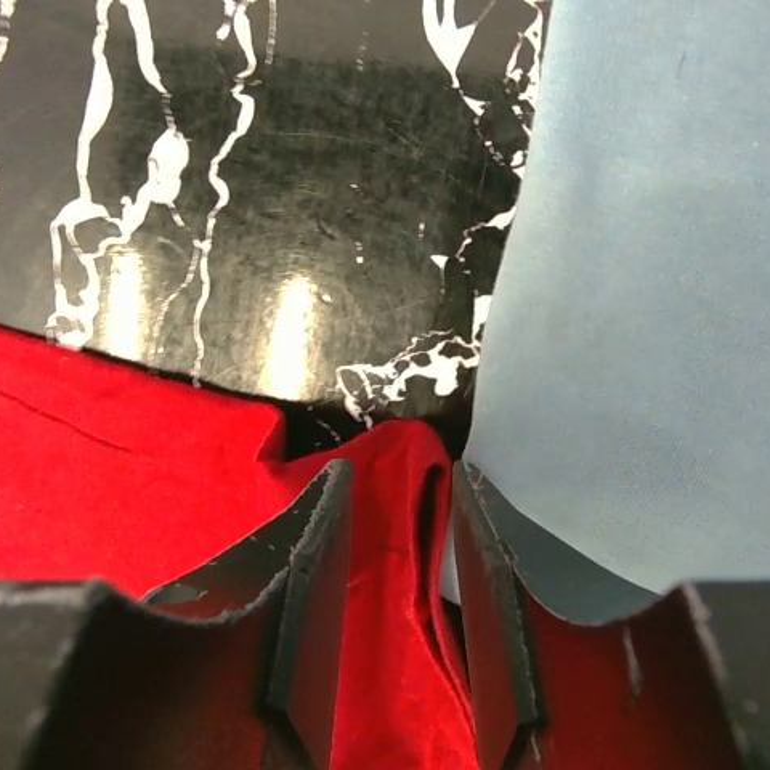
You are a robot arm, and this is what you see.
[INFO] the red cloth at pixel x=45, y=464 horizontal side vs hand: left
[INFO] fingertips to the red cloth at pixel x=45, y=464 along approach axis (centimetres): 4.0
